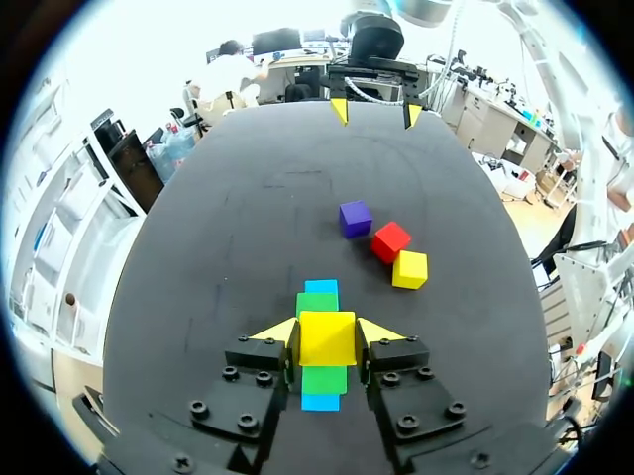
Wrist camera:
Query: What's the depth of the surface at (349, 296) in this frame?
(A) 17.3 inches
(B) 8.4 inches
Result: B
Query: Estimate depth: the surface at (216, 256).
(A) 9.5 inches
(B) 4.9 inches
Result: A
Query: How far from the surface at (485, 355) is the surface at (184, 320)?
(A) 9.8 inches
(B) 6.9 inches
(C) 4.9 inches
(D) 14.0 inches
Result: D
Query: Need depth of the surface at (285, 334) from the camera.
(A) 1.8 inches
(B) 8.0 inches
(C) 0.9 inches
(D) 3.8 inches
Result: D
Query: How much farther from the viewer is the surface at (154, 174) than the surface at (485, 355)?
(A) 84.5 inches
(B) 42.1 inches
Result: B
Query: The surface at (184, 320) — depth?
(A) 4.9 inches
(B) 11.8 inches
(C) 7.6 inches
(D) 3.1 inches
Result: C
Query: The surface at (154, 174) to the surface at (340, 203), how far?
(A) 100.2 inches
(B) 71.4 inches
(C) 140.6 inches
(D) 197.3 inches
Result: B
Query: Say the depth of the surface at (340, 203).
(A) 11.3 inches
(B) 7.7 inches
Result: A
